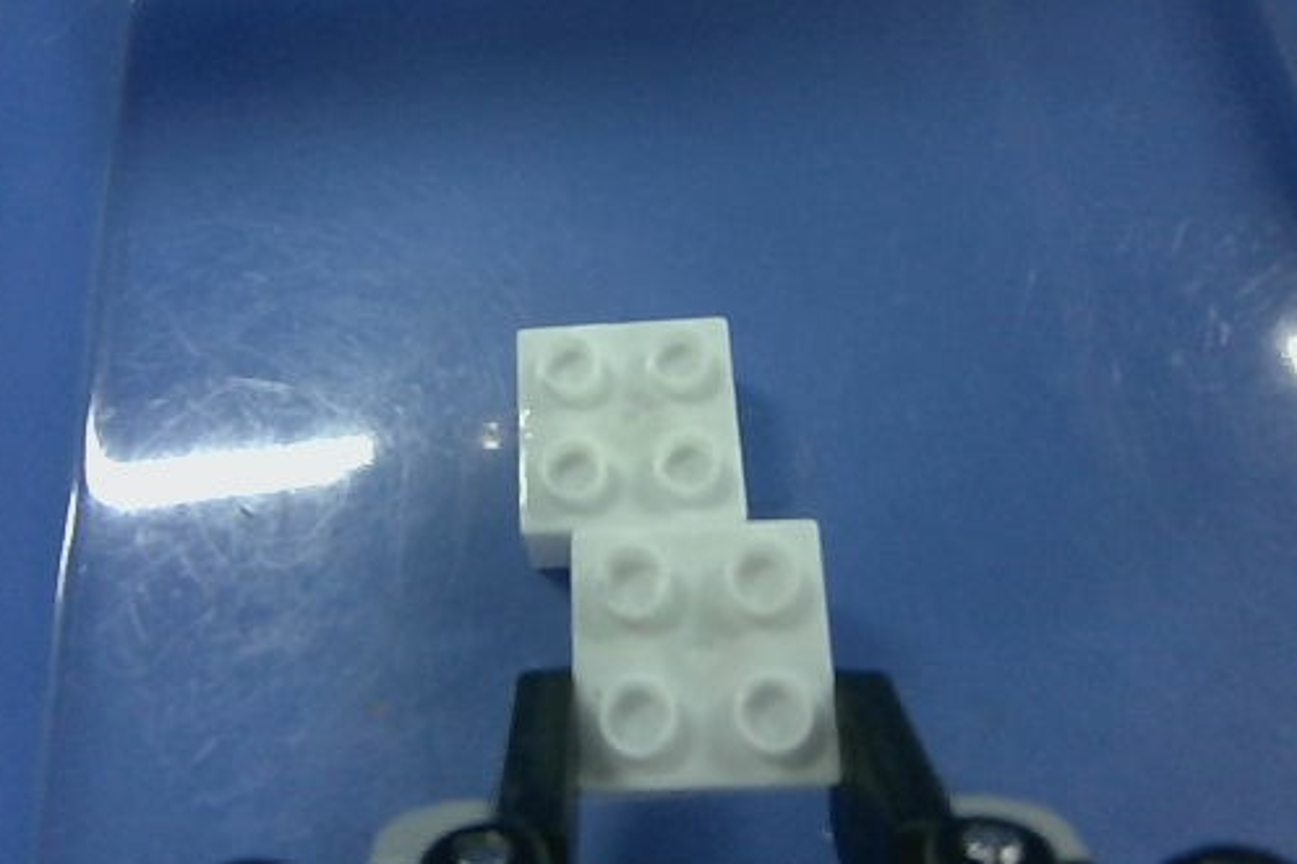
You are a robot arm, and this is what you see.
the block seen at (703, 669) camera distance (metres) = 0.146
the block seen at (703, 669) grasp width (metres) = 0.031
